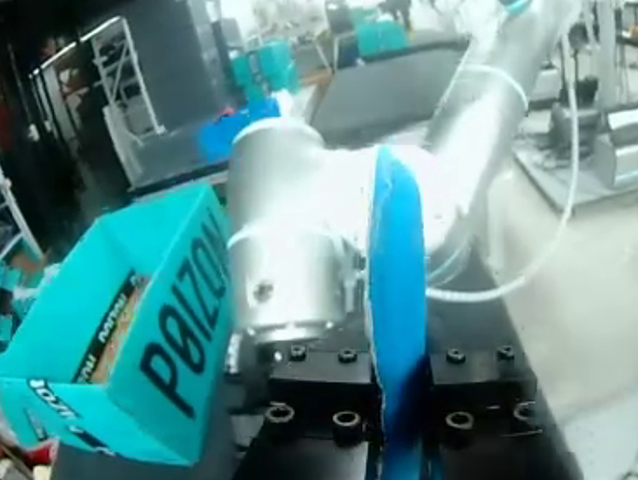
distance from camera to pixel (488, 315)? 40.4 cm
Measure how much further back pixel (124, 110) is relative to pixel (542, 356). 292.0 cm
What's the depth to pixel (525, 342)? 106.3 cm
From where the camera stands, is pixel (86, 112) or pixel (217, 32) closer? Pixel (217, 32)
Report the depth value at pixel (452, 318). 42.0 cm
